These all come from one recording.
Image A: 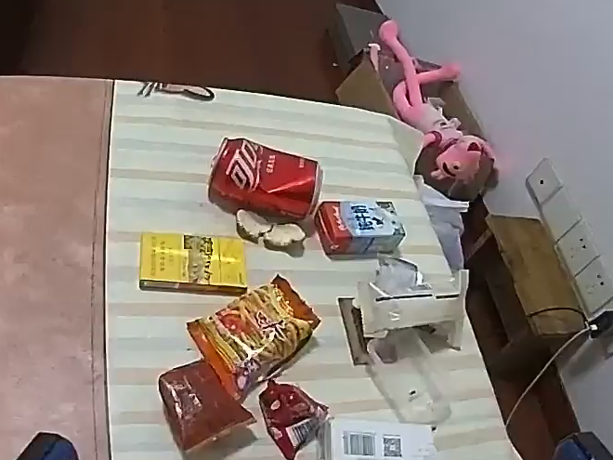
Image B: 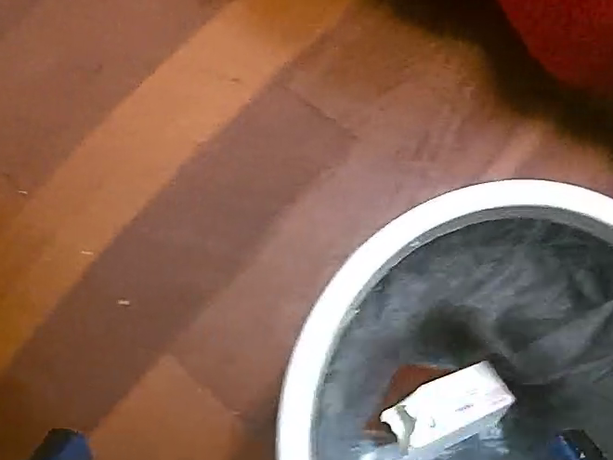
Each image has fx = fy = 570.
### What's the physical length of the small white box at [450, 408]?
Maybe 0.100 m.

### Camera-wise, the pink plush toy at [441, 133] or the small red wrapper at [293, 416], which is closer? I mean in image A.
Going with the small red wrapper.

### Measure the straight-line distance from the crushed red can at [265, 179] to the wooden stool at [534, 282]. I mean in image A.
0.702 m or so.

